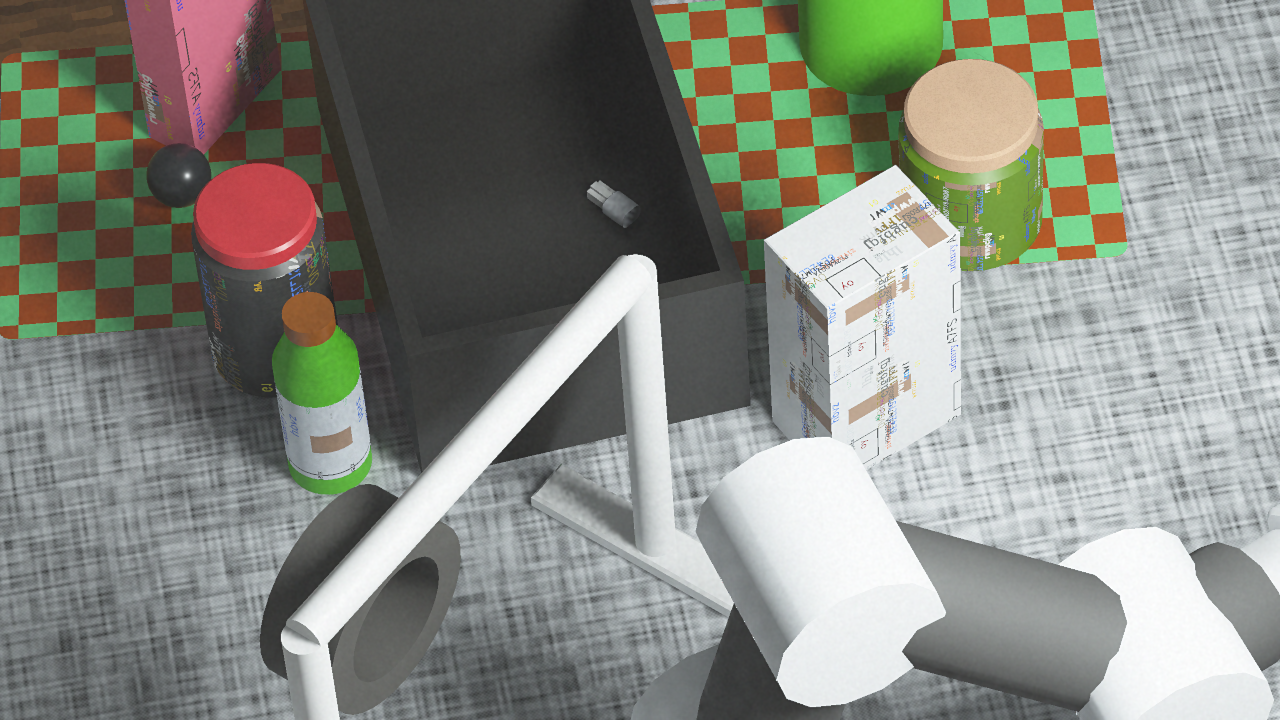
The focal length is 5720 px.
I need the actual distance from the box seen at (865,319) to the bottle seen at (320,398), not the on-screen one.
Measured in 3D, the distance from the box seen at (865,319) to the bottle seen at (320,398) is 0.32 m.

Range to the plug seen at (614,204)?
Measured from the camera, the plug seen at (614,204) is 3.48 m away.

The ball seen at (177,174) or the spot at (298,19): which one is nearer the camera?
Checking the ball seen at (177,174) against the spot at (298,19), the one with less depth is the ball seen at (177,174).

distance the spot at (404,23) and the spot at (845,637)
The real-world distance between the spot at (404,23) and the spot at (845,637) is approximately 0.70 m.

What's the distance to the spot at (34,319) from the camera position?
In camera coordinates, the spot at (34,319) has a depth of 3.47 m.

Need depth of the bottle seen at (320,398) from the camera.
The bottle seen at (320,398) appears at a camera distance of 3.30 m.

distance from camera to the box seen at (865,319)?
From the viewpoint of this photo, the box seen at (865,319) is 3.26 m away.

